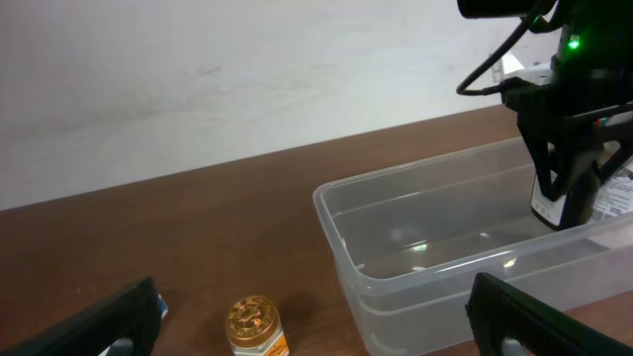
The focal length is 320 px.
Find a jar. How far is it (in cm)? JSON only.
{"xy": [255, 336], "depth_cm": 22.7}
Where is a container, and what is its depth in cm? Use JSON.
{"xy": [429, 222], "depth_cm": 34.1}
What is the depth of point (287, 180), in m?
0.524
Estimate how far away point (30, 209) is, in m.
0.560
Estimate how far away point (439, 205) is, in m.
0.333
